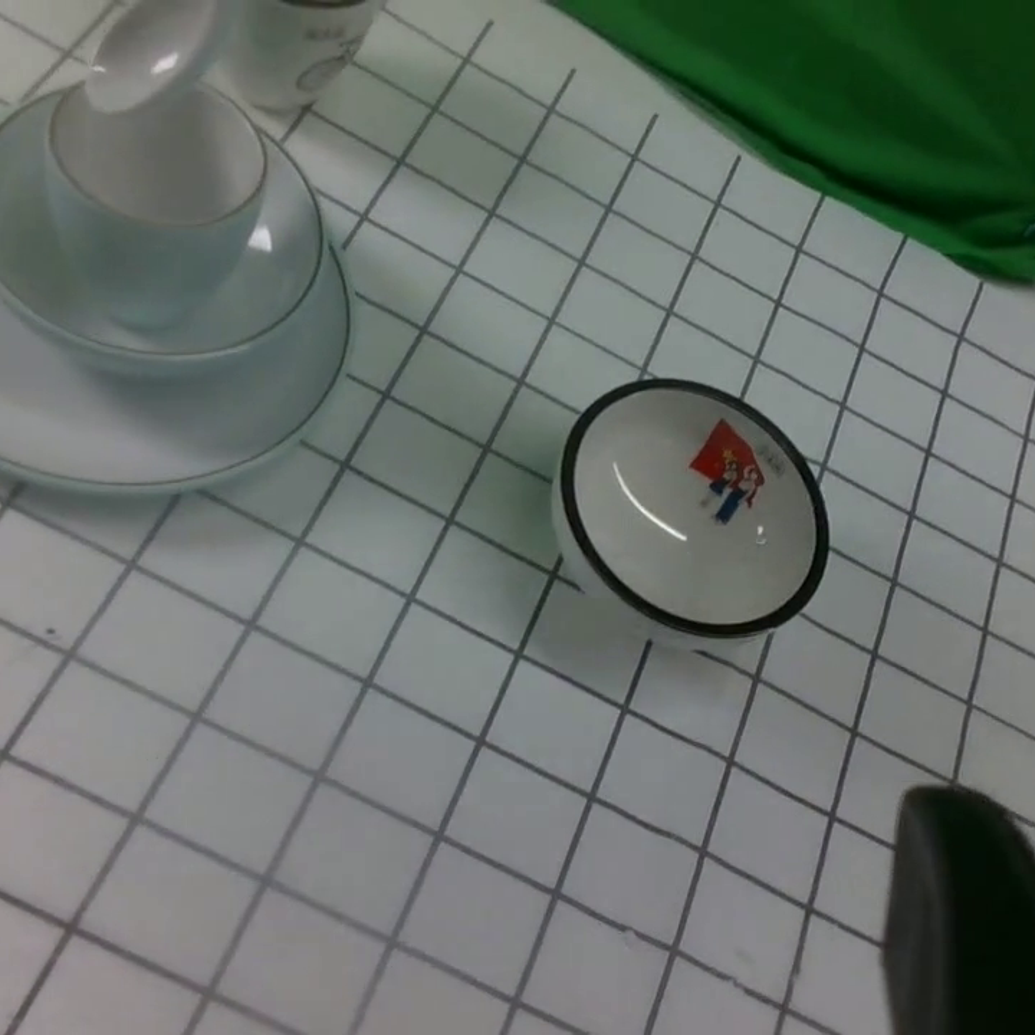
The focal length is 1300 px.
The breadth of the cup located at (155, 170) is about 70 mm.
